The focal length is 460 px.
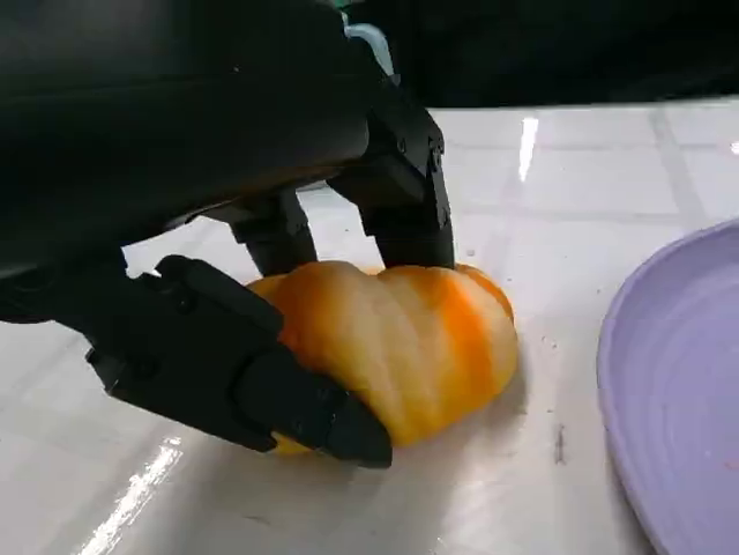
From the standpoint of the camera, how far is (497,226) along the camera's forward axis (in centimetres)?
23.6

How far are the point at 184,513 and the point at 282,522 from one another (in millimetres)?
32

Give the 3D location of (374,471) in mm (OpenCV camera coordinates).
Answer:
(0, 58, 138)

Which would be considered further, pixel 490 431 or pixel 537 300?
pixel 537 300

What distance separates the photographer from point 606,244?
20.8 cm

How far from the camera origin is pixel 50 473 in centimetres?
15.5

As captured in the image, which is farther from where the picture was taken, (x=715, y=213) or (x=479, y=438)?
(x=715, y=213)

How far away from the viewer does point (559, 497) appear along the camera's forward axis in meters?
0.121

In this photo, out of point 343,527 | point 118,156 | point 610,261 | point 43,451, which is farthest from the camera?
point 610,261

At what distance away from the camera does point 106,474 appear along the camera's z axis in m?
0.151

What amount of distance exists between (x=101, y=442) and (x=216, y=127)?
148 millimetres

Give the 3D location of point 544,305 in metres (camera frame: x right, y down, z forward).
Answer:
(0.068, 0.011, 0.183)

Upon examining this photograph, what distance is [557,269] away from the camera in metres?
0.200

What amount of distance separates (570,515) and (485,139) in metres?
0.267

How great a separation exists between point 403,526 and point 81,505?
0.103 meters

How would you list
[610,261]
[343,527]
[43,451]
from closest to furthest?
[343,527] → [43,451] → [610,261]

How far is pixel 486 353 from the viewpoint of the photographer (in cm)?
13.4

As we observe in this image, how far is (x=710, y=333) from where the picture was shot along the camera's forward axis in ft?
0.483

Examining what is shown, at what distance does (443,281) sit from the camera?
13.9cm

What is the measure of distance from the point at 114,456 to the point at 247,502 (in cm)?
5.6

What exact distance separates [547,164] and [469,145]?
6.2 centimetres

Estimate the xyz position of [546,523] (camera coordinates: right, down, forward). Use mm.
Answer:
(44, 63, 117)

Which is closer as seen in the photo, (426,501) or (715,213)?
(426,501)
